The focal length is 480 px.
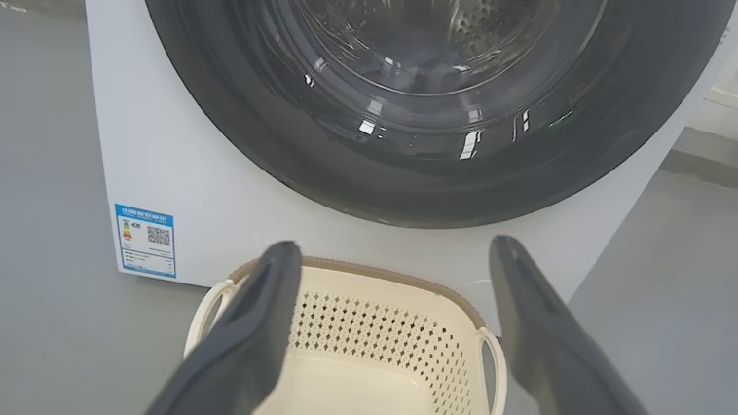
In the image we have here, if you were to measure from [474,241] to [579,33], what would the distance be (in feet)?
0.824

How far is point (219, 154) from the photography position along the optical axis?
48.7 cm

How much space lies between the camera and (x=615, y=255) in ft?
2.955

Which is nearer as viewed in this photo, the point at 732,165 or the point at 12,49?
the point at 12,49

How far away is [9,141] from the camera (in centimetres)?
73.4

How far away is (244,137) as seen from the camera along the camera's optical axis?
1.446 ft

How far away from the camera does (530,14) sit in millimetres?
409

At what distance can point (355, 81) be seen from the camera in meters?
0.462

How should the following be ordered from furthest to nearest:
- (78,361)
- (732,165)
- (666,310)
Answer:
(732,165) → (666,310) → (78,361)

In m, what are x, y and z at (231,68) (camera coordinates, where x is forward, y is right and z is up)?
(0.408, -0.116, 0.118)

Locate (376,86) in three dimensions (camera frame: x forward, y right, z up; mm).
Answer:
(465, 9, 120)

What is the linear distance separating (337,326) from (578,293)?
17.33 inches

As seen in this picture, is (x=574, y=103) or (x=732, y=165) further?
(x=732, y=165)

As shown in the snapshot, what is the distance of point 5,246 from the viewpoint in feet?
2.020

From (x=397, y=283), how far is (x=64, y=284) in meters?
0.396

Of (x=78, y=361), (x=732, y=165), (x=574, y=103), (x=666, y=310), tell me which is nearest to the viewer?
(x=574, y=103)

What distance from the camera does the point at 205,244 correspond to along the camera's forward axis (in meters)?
0.566

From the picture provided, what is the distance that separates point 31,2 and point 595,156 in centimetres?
110.1

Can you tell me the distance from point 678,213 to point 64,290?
122.1 centimetres

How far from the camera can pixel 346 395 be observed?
0.571 metres

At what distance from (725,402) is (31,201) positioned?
40.17 inches

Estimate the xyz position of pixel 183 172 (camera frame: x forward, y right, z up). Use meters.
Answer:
(0.504, -0.188, 0.036)

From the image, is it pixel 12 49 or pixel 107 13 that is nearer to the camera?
pixel 107 13
